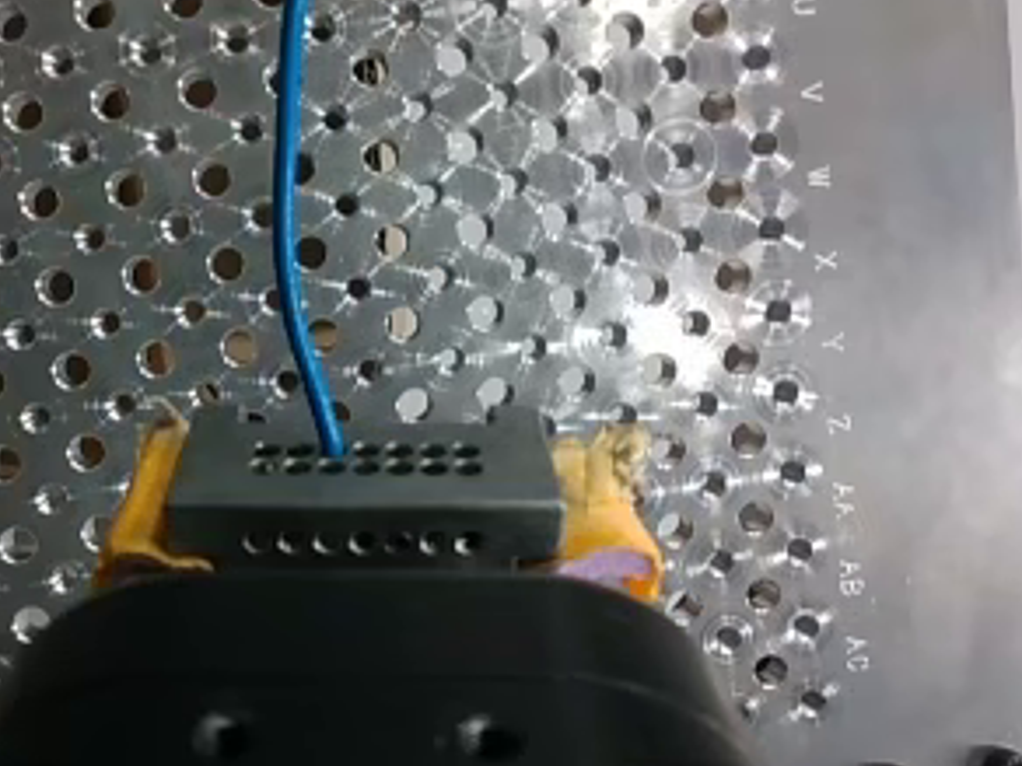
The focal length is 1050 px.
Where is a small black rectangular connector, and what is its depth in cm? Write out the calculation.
Location: (439, 494)
Edge pixels: (173, 486), (554, 486)
Size in pixels = 554 - 173 = 381 px
Physical size ≈ 4.0 cm
Depth = focal length × physical size / size in pixels = 1050 × 4.0 / 381 = 11.0 cm
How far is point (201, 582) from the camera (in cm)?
8.7
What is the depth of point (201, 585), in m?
0.087
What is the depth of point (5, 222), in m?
0.262
